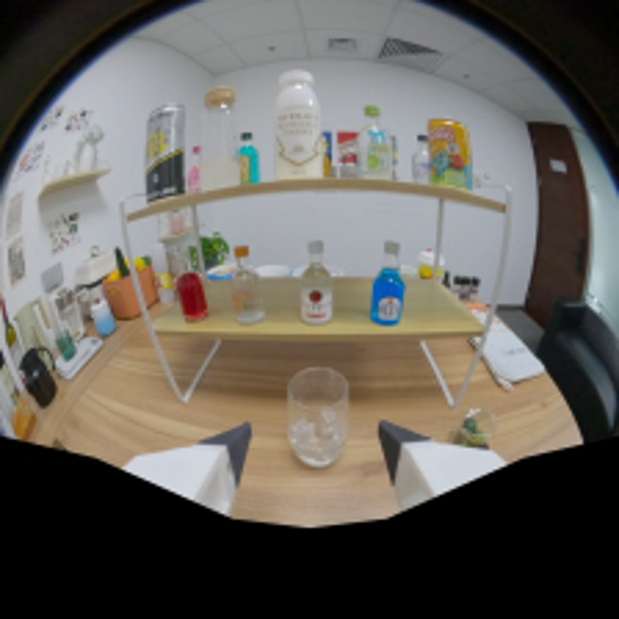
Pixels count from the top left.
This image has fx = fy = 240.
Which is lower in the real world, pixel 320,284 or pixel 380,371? pixel 380,371
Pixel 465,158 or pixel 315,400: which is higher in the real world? pixel 465,158
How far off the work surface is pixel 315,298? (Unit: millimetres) 196
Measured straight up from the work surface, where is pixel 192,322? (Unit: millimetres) 158
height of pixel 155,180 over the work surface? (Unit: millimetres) 359
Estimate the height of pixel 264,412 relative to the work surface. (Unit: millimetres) 0
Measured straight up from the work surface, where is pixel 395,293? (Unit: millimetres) 202
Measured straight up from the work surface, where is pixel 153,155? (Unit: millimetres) 393
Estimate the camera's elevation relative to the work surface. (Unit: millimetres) 311
